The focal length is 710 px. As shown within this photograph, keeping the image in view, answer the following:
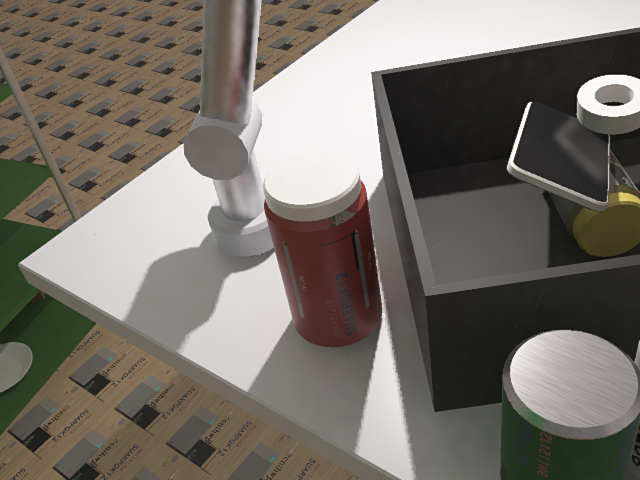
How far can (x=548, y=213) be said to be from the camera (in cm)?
65.1

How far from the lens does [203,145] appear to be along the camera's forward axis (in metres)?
0.597

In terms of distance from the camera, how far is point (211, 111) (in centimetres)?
58.5

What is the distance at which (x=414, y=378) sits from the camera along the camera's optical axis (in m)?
0.536

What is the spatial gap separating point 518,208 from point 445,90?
0.431ft

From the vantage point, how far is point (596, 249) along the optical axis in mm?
585

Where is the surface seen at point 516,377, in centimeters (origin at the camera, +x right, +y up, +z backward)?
(10.9, -7.6, -39.0)

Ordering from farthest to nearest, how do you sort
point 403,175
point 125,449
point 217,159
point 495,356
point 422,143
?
point 125,449 > point 422,143 > point 217,159 > point 403,175 > point 495,356

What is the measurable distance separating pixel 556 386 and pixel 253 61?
34.1cm

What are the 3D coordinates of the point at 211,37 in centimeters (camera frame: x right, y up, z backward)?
(-8.4, 15.6, -54.3)

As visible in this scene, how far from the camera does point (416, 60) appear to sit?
92.1 cm

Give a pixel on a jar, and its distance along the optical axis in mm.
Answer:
[324,246], 495 mm

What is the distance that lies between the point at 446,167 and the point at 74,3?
297.9 centimetres

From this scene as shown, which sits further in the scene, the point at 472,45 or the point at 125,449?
the point at 125,449

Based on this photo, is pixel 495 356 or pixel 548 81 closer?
pixel 495 356

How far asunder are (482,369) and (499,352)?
0.019m

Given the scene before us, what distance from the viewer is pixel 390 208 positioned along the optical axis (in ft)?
2.266

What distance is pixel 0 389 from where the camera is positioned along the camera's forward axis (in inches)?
57.52
